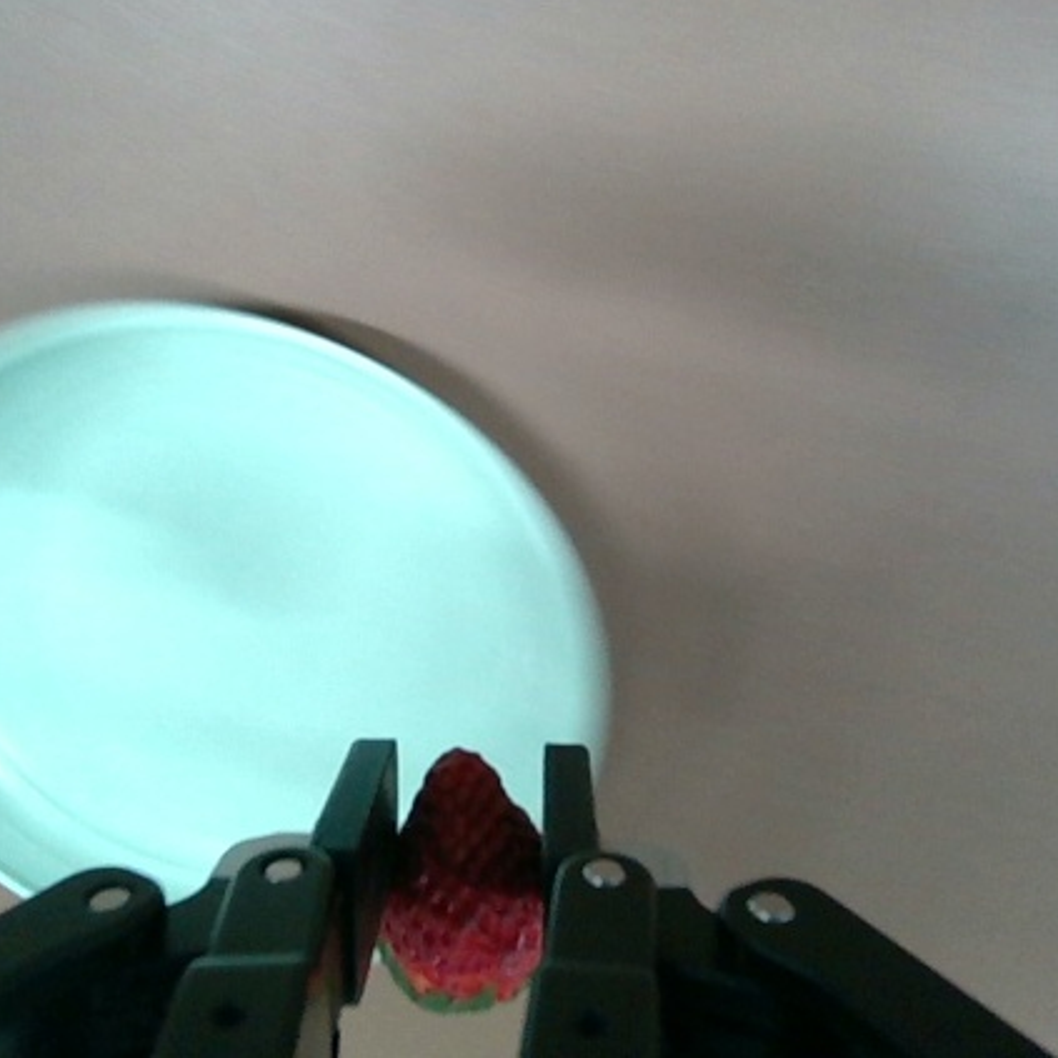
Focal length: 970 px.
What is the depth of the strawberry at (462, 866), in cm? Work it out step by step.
Physical span ≈ 3.7 cm
Endpoints: (462, 749), (462, 1006)
Span in the image = 1006 − 749 = 257 px
Depth = focal length × physical span / span in the image = 970 × 3.7 / 257 = 14.0 cm
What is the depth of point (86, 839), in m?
0.289
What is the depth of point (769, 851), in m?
0.299
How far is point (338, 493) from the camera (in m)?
0.254
